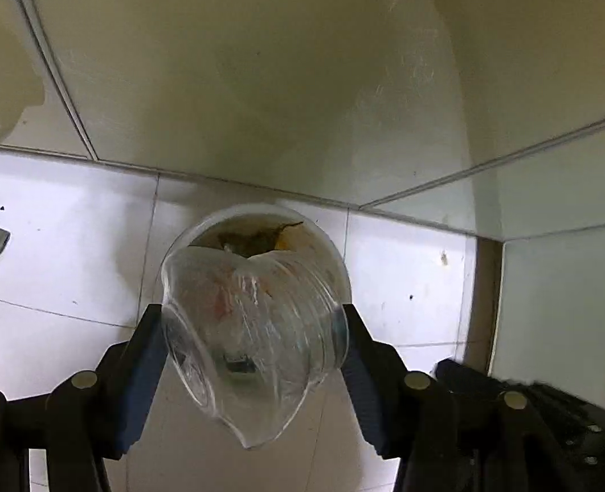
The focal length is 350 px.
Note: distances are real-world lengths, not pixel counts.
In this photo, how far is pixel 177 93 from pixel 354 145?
0.143 metres

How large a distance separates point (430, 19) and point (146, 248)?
0.413 metres

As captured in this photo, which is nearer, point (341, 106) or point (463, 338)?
point (341, 106)

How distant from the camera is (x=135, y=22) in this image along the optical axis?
0.131 m

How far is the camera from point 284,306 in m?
0.103

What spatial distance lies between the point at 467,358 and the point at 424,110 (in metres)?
0.614

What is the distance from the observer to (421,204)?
1.426ft

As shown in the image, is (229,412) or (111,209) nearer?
(229,412)

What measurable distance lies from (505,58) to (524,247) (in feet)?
1.706

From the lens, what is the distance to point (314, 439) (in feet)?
1.668

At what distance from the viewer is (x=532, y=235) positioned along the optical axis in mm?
519

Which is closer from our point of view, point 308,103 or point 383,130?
point 308,103

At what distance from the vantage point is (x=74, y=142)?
295 mm

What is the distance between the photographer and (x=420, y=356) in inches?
23.52

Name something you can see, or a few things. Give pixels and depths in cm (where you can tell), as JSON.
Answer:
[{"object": "tiled floor", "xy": [52, 268], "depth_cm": 37.2}, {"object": "crumpled clear plastic cup", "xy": [251, 342]}, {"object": "glossy pale-green wall panel", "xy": [251, 27], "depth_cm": 14.0}, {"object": "white bucket", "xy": [193, 232], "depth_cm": 29.2}]

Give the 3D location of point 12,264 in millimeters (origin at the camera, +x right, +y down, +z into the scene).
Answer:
(-380, 31, 348)

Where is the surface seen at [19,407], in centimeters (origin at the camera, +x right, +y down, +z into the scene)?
(-6.2, 3.9, 5.4)

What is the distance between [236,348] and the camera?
97 mm
